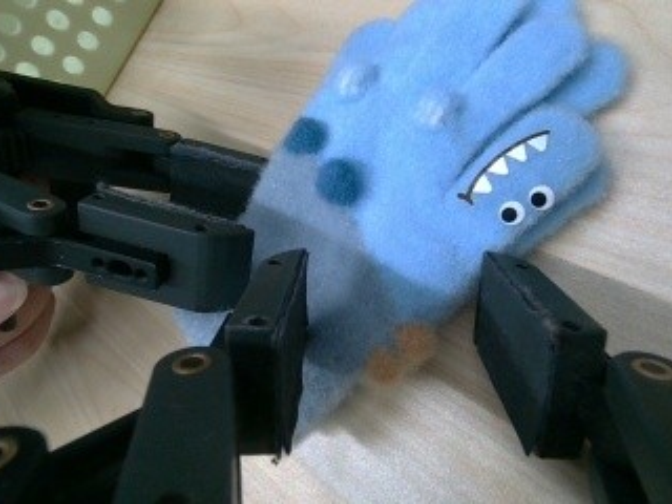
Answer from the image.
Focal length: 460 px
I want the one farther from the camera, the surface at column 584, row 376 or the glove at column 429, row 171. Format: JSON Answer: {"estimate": "glove at column 429, row 171"}
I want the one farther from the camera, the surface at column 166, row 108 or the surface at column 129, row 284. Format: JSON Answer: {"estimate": "surface at column 166, row 108"}
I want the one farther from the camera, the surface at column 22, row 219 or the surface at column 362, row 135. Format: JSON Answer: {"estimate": "surface at column 362, row 135"}
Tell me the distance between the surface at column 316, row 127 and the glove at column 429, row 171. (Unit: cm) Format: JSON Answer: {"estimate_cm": 3.8}
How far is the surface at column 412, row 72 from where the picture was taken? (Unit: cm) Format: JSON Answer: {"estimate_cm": 12.6}
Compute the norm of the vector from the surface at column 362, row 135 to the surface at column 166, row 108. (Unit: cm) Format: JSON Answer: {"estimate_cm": 14.0}
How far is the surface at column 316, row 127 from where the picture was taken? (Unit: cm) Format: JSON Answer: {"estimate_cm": 13.3}
